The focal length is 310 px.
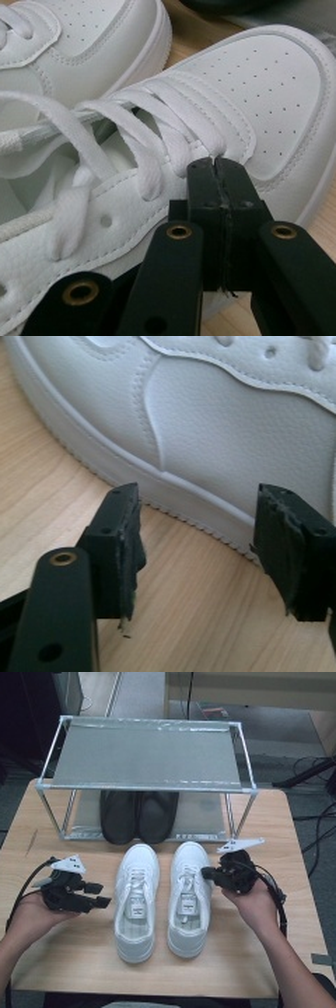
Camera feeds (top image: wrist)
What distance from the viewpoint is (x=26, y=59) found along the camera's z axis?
0.514ft

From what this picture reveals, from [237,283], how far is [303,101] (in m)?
0.097

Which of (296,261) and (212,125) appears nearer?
(296,261)

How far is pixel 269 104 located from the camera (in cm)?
13.8

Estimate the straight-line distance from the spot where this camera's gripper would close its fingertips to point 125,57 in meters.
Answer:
0.113

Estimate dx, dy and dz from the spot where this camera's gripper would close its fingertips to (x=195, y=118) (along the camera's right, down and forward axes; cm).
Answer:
(-0.5, -2.7, 1.2)

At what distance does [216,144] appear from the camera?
4.53 inches

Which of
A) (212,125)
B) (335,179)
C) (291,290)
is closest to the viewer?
(291,290)

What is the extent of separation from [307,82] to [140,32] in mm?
105

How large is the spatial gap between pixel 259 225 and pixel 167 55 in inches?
6.92

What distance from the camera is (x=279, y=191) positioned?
0.389 feet

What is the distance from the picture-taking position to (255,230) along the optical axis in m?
0.075

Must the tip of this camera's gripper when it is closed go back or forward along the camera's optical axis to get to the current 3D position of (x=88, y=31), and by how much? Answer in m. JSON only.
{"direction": "forward", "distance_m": 0.062}

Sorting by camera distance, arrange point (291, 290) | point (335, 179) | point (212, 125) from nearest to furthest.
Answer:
point (291, 290) < point (212, 125) < point (335, 179)

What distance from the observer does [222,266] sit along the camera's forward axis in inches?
3.06

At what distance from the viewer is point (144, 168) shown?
102 mm

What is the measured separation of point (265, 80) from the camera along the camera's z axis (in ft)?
0.491

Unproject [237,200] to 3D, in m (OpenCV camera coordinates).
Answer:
(0.018, 0.009, 0.079)

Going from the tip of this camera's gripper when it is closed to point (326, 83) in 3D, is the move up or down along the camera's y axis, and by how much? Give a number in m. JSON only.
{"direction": "up", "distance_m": 0.047}

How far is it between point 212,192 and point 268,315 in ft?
0.109

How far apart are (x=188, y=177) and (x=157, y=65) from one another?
14.0 cm

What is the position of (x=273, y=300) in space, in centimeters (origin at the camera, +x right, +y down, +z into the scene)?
(2.4, 3.0, 6.6)

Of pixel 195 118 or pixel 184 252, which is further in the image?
pixel 195 118

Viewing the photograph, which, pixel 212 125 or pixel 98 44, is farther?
pixel 98 44

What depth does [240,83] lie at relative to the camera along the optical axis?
0.493 feet

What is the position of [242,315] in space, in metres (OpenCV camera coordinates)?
(0.036, 0.071, 0.144)

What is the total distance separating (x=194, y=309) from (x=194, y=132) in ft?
0.259
